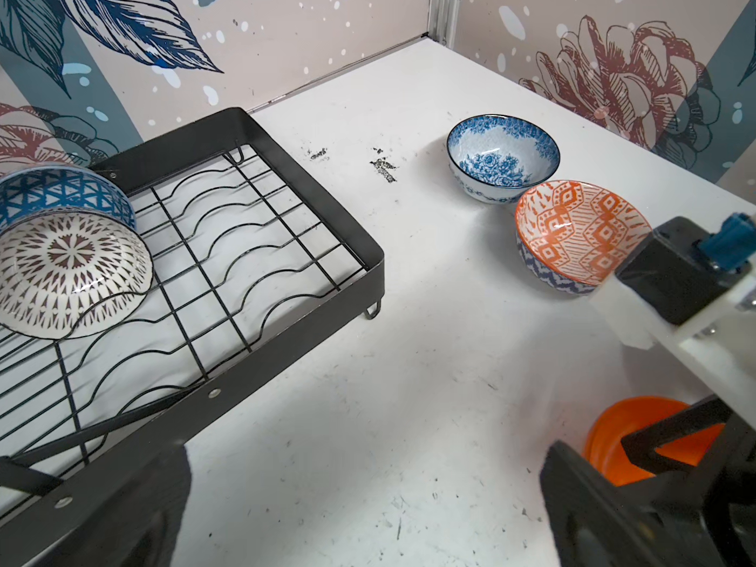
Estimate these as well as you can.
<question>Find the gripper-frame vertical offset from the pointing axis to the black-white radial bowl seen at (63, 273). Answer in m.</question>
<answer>In the end effector's frame, the vertical correction needed to align with the black-white radial bowl seen at (63, 273) is 0.08 m down.</answer>
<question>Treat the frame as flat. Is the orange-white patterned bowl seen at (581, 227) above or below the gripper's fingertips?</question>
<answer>The orange-white patterned bowl seen at (581, 227) appears above the gripper's fingertips in the frame.</answer>
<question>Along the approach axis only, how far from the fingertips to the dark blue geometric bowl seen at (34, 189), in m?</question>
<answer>Roughly 0.23 m.</answer>
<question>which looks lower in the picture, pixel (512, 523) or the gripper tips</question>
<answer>In the picture, pixel (512, 523) appears lower than the gripper tips.</answer>
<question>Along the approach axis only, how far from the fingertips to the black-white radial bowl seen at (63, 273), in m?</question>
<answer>Roughly 0.23 m.</answer>
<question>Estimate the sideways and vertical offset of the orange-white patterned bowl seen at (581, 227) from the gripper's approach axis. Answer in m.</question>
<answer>The gripper should go 0.23 m right and 0.06 m down.</answer>
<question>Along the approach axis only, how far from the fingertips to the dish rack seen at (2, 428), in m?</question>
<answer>Roughly 0.13 m.</answer>
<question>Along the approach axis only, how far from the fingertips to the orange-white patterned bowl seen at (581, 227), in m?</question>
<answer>Roughly 0.28 m.</answer>
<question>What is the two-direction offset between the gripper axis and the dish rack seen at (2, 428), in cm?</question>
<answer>To center the dish rack seen at (2, 428) on the tool axis, the gripper moves 27 cm left and 15 cm down.</answer>
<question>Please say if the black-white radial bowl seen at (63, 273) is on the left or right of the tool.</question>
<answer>Left for the black-white radial bowl seen at (63, 273).</answer>
